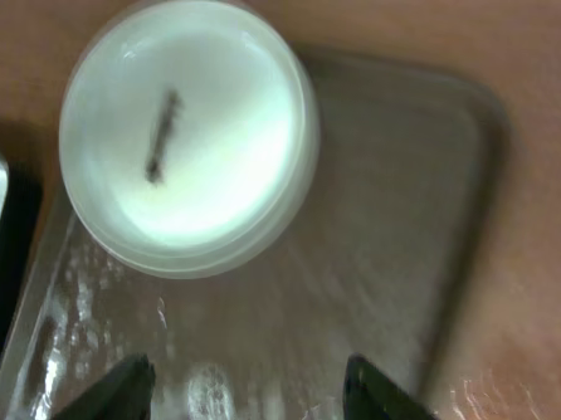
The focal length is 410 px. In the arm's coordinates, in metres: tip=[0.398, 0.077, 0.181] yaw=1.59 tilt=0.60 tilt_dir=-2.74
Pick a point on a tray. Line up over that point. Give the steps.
Tray: at (398, 215)
Where the gripper would land: (313, 309)
Gap right in the image ~ 0.056 m
Gap up in the image ~ 0.062 m
Image right, in the arm's axes = (cos(yaw), sin(yaw)) = (cos(1.59), sin(1.59)) = (-0.019, 1.000)
Image up, in the arm's axes = (-sin(yaw), cos(yaw)) = (-1.000, -0.019)
Move = gap right * image right + gap up * image up = 0.056 * (-0.019, 1.000) + 0.062 * (-1.000, -0.019) = (-0.063, 0.055) m
Goal = tip + move = (0.398, 0.077) + (-0.063, 0.055) = (0.335, 0.132) m
Length of the move = sqrt((-0.063)**2 + 0.055**2) = 0.084 m
Already lined up (within 0.02 m)? 0.084 >= 0.02, so no
